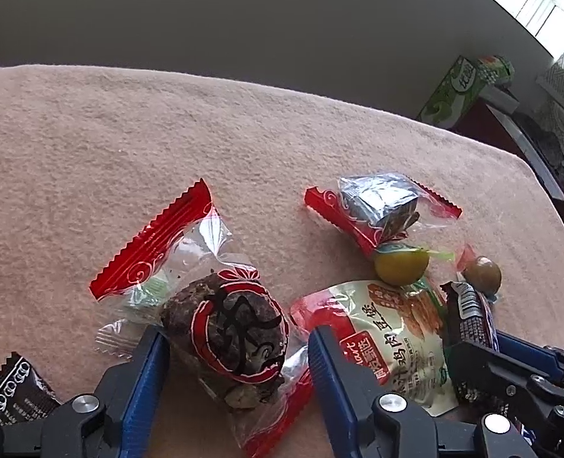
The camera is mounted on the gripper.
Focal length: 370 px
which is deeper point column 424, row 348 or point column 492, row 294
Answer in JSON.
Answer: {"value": "point column 492, row 294"}
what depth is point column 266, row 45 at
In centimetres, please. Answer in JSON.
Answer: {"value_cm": 64.7}
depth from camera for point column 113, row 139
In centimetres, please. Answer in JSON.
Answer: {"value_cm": 16.6}
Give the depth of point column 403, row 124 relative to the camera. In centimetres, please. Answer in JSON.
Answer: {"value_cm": 30.5}
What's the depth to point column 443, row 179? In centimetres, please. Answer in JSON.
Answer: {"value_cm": 27.6}
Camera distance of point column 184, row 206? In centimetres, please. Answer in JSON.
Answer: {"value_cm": 11.7}
